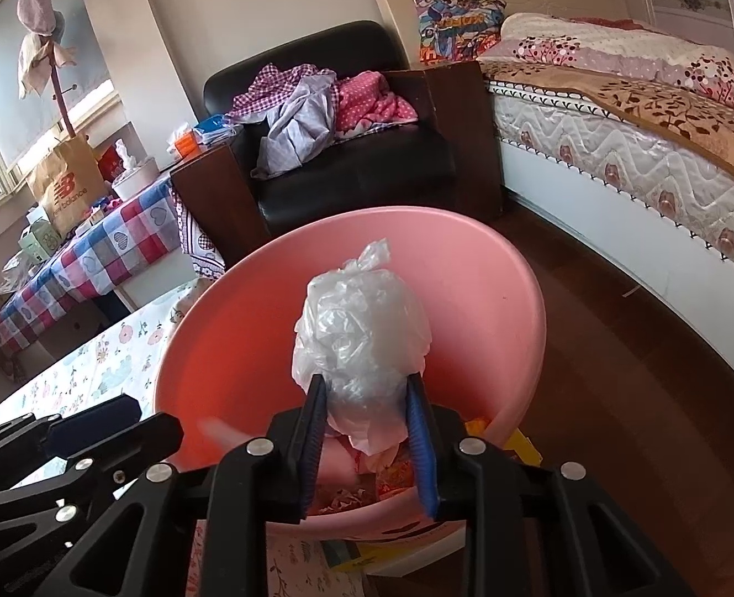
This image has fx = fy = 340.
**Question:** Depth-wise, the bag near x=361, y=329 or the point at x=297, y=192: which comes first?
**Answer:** Looks like the bag near x=361, y=329.

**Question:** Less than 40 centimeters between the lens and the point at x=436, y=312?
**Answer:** yes

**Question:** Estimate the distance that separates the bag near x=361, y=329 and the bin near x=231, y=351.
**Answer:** Straight line: 17 centimeters.

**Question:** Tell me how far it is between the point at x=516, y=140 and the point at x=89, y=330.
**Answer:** It comes to 192 centimeters.

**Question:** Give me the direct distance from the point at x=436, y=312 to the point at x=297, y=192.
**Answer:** Looks like 71 centimeters.

